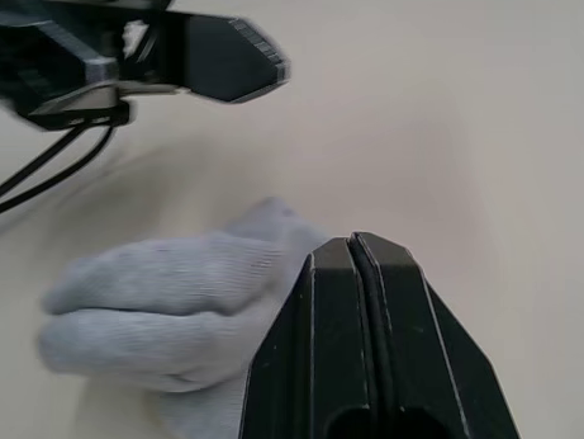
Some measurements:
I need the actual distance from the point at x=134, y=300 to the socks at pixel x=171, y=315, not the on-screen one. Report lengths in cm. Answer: 1.1cm
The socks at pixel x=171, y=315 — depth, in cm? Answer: 13.7cm
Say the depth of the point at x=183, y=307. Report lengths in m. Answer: 0.138m
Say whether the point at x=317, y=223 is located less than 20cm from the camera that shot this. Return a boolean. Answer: false
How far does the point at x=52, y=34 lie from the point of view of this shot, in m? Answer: 0.163m
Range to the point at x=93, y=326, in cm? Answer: 13.1cm
